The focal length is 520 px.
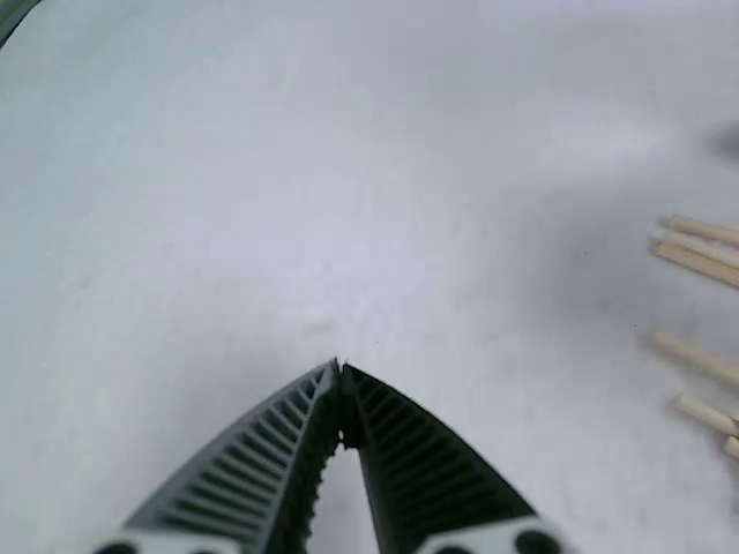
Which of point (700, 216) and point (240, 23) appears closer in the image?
point (700, 216)

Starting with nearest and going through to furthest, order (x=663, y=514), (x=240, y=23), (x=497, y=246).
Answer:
(x=663, y=514) < (x=497, y=246) < (x=240, y=23)

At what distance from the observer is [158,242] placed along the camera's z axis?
0.25 m

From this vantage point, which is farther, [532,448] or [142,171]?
[142,171]

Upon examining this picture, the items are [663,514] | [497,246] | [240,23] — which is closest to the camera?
[663,514]

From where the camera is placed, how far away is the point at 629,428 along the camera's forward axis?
0.17 metres

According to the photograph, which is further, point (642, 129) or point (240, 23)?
point (240, 23)

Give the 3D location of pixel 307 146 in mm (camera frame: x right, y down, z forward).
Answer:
(-24, -62, 258)

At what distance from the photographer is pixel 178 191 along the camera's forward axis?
262 millimetres

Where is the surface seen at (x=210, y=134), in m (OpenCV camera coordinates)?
(-0.077, -0.072, 0.276)

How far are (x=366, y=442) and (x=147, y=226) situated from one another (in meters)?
0.19

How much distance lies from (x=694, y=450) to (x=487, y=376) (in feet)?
0.22

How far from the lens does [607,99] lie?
23.2 centimetres

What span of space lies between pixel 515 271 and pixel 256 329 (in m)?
0.11

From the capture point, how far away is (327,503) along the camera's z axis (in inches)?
7.16

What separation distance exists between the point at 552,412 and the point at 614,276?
0.06 metres

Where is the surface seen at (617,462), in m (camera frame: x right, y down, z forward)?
(0.083, 0.061, 0.169)

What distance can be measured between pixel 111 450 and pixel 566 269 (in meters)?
0.19

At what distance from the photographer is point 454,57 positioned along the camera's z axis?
0.872 ft

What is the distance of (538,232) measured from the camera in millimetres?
210

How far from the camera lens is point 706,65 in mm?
232

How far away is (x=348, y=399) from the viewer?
0.393 feet

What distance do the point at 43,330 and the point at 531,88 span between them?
0.25 metres
